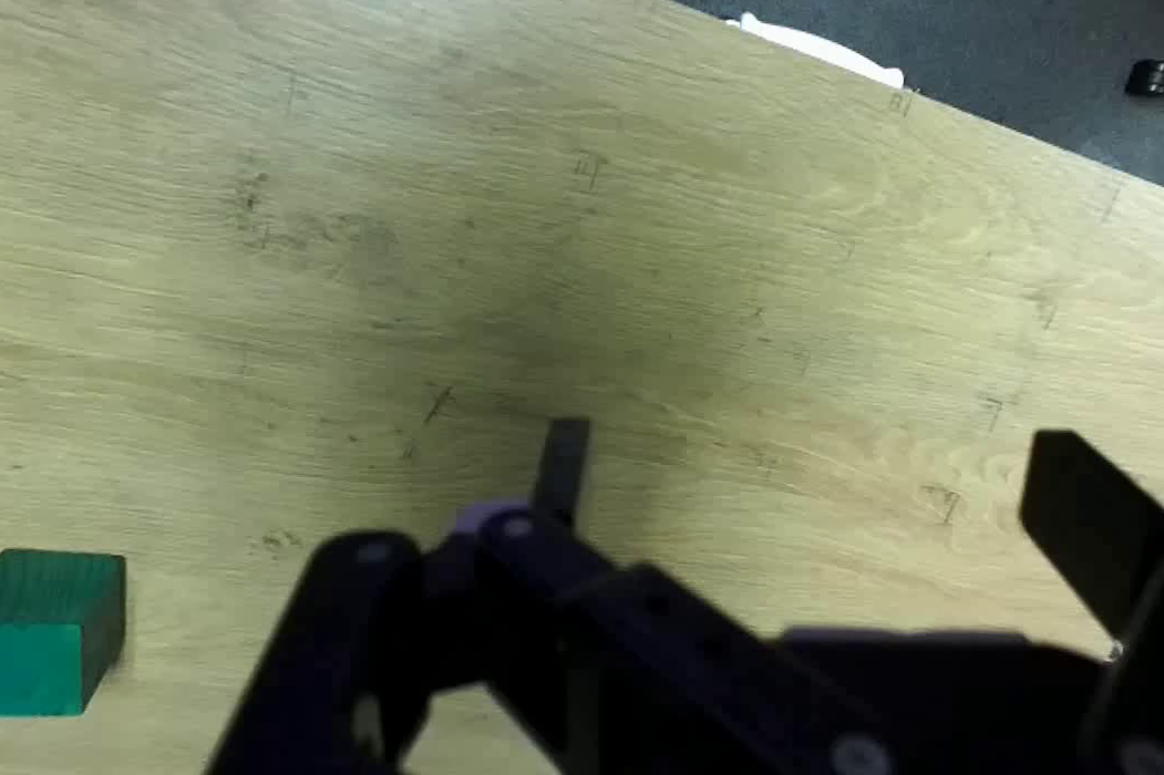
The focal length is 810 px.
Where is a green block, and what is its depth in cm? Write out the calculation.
Position in the image: (29, 632)
Edges: (33, 549), (33, 716)
Size in pixels = 716 - 549 = 167 px
Actual size ≈ 7.2 cm
Distance from the camera = focal length · actual size / size in pixels = 810 · 7.2 / 167 = 34.9 cm
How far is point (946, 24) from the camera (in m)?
1.143
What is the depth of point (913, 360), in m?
0.412
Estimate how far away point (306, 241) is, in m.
0.339
